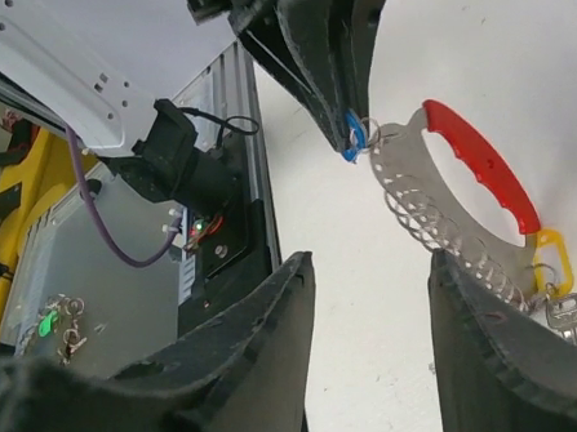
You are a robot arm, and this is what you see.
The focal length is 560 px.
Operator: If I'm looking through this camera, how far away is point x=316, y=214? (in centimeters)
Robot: 53.1 cm.
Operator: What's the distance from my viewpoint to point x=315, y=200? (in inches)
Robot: 21.3 in.
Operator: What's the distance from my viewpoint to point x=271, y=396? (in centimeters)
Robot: 8.7 cm.
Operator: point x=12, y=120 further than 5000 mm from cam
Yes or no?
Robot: No.
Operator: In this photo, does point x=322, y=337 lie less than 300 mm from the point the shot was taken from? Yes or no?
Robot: No.
